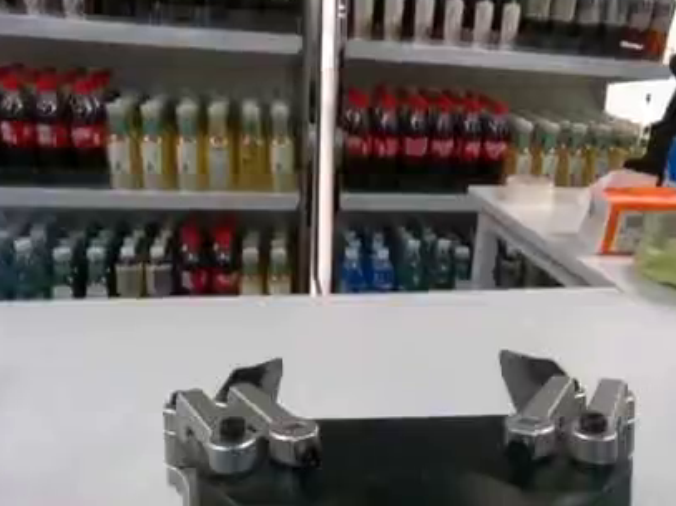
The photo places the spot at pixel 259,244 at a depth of 149 centimeters.
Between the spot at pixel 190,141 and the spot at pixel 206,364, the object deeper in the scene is the spot at pixel 190,141.
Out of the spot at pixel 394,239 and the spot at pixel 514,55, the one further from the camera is the spot at pixel 394,239.
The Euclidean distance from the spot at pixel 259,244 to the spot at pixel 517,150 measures 72 centimeters.
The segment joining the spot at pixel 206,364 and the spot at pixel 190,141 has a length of 93 centimeters.
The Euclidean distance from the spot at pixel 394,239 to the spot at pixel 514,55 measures 56 centimeters.
